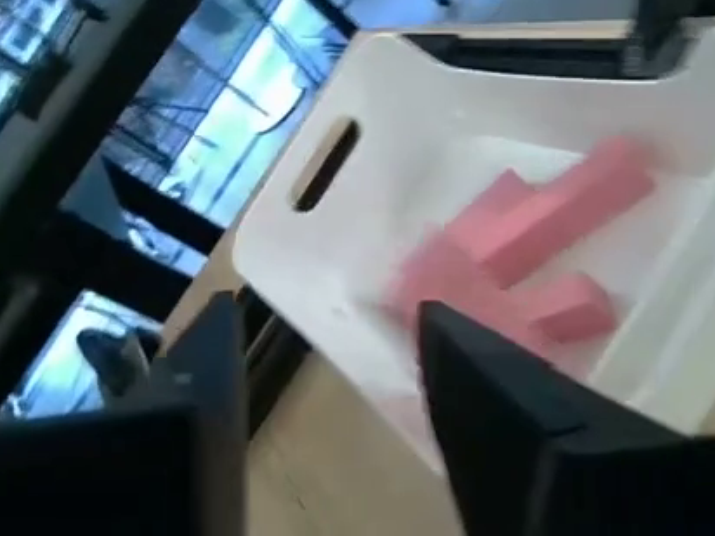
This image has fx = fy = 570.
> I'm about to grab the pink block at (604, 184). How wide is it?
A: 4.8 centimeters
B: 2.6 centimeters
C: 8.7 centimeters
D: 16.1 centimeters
B
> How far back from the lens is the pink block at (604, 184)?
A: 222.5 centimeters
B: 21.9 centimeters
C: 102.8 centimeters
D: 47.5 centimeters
B
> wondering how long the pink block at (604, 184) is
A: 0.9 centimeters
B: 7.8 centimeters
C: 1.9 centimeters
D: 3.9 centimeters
B
